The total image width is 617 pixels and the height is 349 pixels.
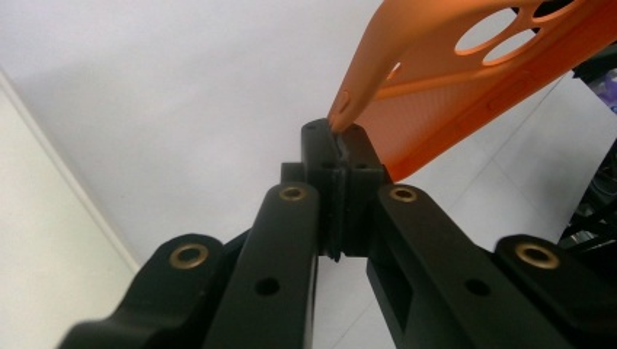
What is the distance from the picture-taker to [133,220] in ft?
0.68

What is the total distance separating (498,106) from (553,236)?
266mm

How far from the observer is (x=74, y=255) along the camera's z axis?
0.19m

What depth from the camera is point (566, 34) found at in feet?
0.36

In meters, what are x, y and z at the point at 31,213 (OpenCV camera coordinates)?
(-0.169, 0.023, 0.190)

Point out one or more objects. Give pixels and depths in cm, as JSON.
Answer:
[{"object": "orange phone case", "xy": [466, 80], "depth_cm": 13.0}]

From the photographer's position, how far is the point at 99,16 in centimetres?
24.8

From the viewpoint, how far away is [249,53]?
0.28 meters

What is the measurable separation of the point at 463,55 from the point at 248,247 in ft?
0.32

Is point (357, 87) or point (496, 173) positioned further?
point (496, 173)

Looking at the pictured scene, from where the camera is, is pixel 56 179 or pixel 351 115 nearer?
pixel 351 115

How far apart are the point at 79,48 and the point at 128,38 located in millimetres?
35

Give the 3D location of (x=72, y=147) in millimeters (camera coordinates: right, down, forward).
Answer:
(-158, -18, 210)

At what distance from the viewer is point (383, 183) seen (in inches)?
3.48

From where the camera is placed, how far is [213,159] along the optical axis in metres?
0.24

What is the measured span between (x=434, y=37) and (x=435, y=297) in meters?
0.07

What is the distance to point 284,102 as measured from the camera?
0.912 ft

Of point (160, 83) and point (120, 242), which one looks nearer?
point (120, 242)
